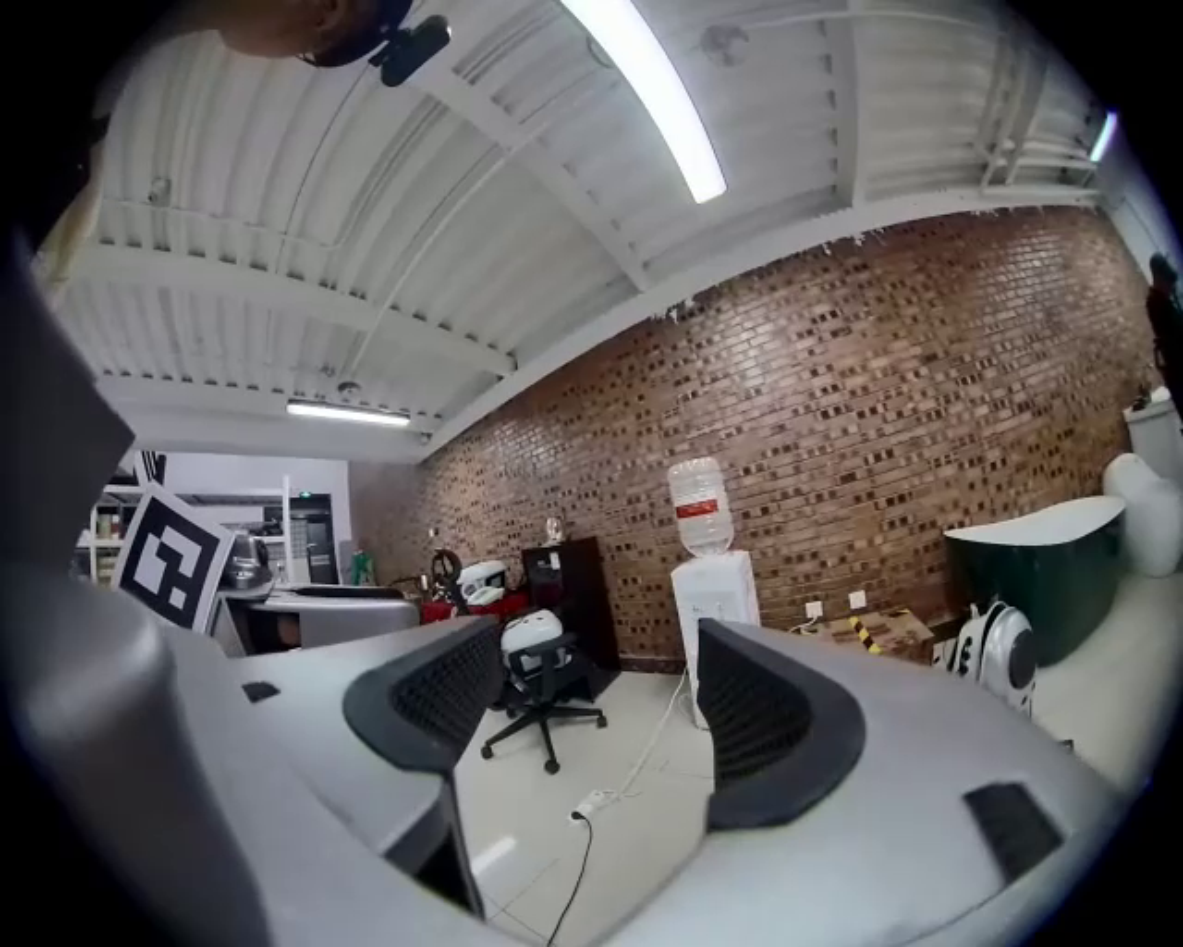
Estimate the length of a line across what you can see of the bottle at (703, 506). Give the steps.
Physical span ≈ 23.4 cm
Edge pixels: (675, 513), (727, 501)
Apparent span = √((727 - 675)² + (513 - 501)²) = 53 px
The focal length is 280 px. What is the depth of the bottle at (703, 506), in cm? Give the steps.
Depth = focal length × physical span / apparent span = 280 × 23.4 / 53 = 123.6 cm
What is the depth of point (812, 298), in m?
1.25
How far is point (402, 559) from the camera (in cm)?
396.2
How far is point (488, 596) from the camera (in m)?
1.66
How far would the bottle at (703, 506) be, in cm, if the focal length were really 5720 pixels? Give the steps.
Depth = focal length × physical span / apparent span = 5720 × 23.4 / 53 = 2525.4 cm
